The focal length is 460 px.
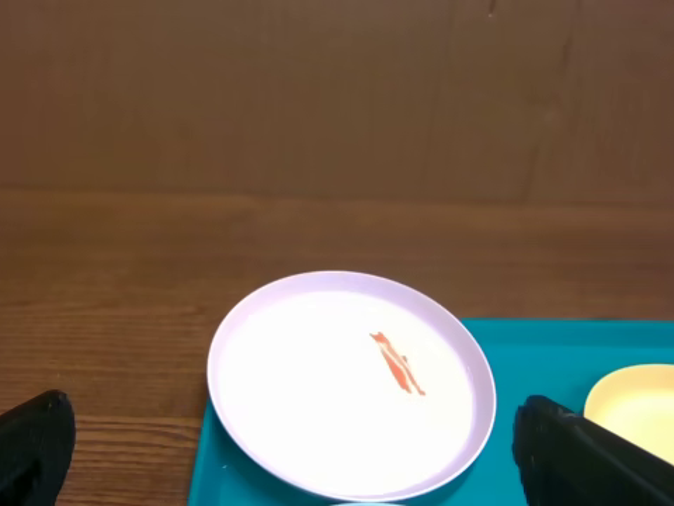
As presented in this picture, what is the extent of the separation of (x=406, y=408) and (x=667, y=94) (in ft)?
1.81

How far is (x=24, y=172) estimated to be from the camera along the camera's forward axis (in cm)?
56.7

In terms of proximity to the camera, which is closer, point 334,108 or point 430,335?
point 430,335

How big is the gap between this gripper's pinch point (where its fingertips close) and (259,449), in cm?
18.2

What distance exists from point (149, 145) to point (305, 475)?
46.7cm

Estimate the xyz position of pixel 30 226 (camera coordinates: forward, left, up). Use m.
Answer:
(0.483, 0.346, 0.029)

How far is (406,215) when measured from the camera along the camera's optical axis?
22.47 inches

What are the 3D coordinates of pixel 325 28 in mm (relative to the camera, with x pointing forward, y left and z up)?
(521, 15, 256)

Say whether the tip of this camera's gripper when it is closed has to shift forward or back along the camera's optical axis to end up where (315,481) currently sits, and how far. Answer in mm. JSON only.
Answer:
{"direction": "forward", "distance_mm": 153}

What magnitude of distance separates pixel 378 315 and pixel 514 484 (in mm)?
141

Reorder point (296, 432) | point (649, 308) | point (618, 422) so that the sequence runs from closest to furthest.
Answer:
point (296, 432), point (618, 422), point (649, 308)

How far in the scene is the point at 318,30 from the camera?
521 millimetres

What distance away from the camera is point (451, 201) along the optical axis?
24.41 inches

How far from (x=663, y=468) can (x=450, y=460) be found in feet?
0.71

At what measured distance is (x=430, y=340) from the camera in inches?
13.36

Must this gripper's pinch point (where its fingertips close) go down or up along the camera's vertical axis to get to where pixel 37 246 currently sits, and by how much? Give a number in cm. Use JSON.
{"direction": "up", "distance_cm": 4.1}

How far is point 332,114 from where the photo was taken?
0.57 m

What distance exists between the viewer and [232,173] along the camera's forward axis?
23.39 inches

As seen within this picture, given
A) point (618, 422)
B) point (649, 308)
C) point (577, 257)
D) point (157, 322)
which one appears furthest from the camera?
point (577, 257)

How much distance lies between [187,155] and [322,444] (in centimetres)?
43.2

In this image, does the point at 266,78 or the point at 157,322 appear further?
the point at 266,78

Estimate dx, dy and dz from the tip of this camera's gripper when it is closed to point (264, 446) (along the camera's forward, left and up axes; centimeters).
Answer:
(16.4, 3.2, -7.7)

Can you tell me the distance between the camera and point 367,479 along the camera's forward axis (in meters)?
0.25

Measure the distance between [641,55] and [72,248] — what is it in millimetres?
684

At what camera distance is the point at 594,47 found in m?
0.56

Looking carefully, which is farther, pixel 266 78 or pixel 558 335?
pixel 266 78

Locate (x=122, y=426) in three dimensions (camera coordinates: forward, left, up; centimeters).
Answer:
(27.6, 13.6, -11.0)
